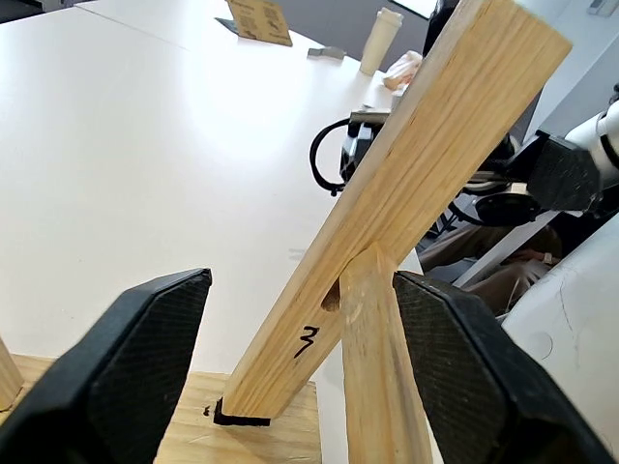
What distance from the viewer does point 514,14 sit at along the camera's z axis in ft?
0.316

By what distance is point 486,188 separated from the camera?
27.2 centimetres

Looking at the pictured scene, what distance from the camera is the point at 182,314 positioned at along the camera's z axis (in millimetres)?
82

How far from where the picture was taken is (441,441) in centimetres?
6.9

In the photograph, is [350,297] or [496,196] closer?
[350,297]

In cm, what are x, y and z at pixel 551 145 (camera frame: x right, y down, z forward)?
(14.9, -6.6, 18.1)

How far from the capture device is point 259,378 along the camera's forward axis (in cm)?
17.6

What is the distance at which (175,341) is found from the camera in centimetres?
7.7

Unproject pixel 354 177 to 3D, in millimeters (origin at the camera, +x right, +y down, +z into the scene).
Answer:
(22, -36, 141)

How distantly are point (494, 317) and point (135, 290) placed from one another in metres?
0.083

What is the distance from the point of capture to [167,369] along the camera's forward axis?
7.3 centimetres

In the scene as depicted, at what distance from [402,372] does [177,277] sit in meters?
0.074

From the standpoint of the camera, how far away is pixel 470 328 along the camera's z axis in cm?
6.2

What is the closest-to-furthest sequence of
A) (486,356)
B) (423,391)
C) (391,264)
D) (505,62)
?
(486,356) → (423,391) → (505,62) → (391,264)

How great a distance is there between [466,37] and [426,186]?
52 millimetres

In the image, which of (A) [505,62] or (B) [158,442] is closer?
(B) [158,442]

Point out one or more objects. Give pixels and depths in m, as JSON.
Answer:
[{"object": "crossbar", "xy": [377, 407], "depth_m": 0.091}]
